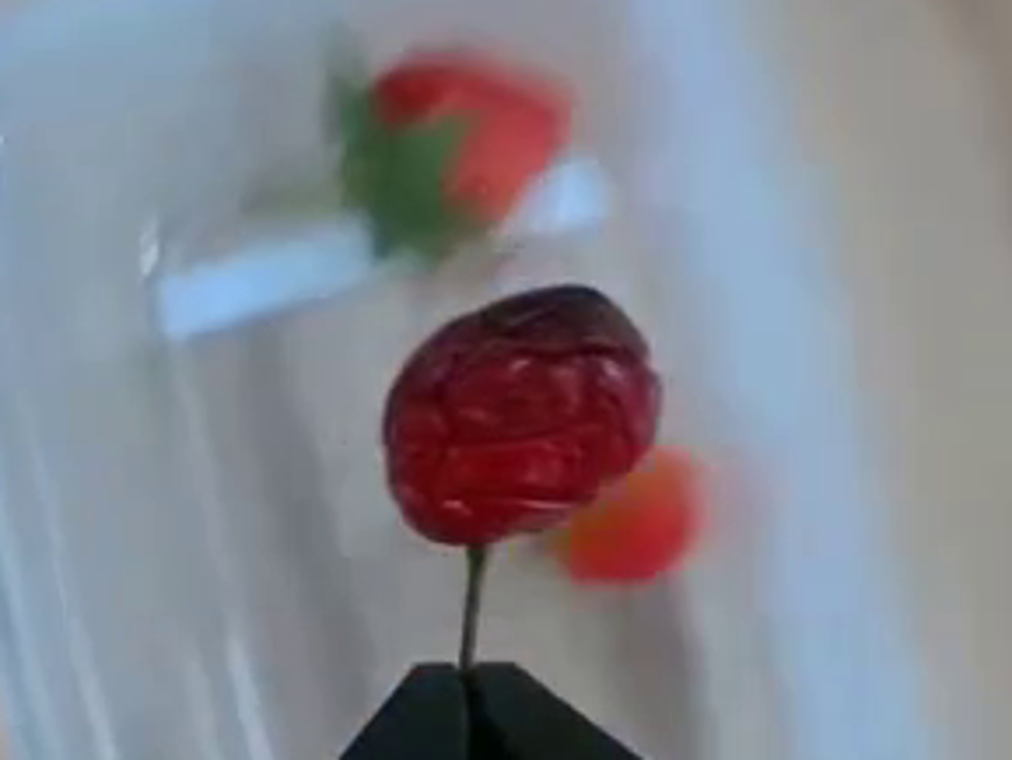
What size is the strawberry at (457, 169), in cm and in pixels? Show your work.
Real span ≈ 3.1 cm
Edges: (445, 49), (465, 240)
Span in the image = √((465 - 445)² + (240 - 49)²) = 192 px
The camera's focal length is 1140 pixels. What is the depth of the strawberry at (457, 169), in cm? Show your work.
Depth = focal length × real span / span in the image = 1140 × 3.1 / 192 = 18.4 cm
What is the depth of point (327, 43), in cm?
21.6
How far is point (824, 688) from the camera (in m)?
0.199
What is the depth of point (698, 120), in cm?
20.1
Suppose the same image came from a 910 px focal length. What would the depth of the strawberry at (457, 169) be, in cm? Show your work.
Depth = focal length × real span / span in the image = 910 × 3.1 / 192 = 14.7 cm
